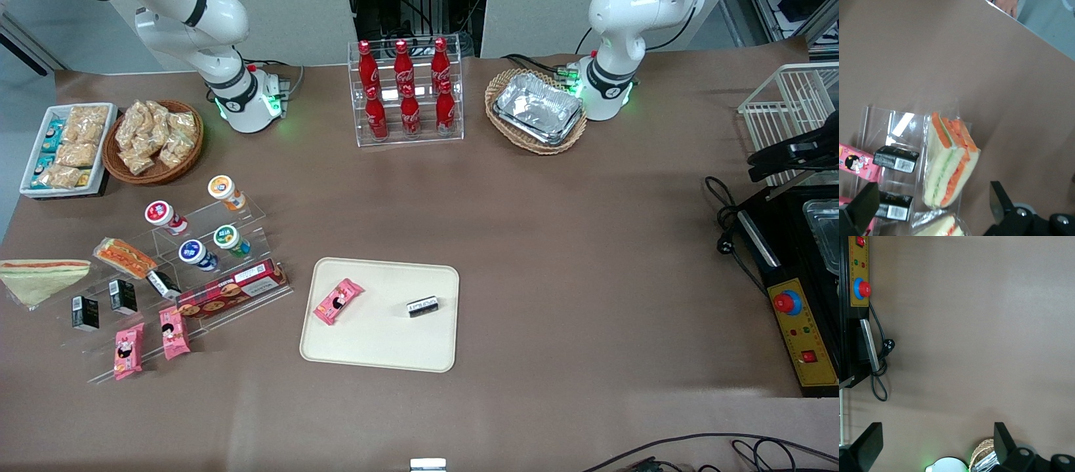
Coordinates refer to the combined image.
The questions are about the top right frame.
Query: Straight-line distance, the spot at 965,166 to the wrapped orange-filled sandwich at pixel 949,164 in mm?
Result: 19 millimetres
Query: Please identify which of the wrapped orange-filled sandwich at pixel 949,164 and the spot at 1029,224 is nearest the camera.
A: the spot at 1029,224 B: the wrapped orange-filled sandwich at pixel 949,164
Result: A
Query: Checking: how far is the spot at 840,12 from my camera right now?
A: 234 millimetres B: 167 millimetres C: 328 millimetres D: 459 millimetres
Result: D
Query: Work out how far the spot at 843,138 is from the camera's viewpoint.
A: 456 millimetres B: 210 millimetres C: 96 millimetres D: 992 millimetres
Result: A
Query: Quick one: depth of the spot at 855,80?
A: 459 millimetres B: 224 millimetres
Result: A
